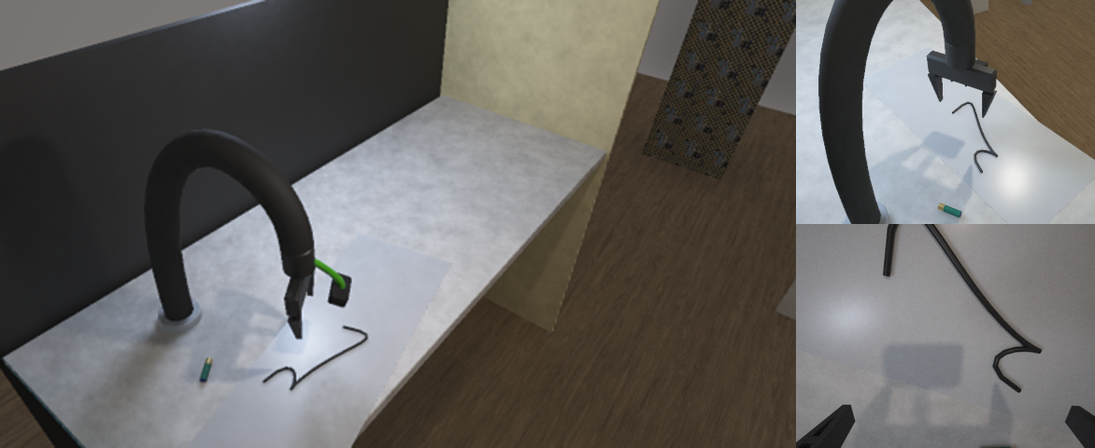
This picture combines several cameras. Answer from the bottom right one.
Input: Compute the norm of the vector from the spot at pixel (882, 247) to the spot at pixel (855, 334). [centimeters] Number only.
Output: 9.5
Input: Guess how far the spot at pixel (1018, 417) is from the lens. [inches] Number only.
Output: 8.7
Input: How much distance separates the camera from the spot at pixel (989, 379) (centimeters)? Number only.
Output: 19.6
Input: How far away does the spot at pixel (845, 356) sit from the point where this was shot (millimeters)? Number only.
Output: 183
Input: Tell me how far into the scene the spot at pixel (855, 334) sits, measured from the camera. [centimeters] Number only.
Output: 17.3
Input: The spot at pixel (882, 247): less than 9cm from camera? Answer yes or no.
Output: no
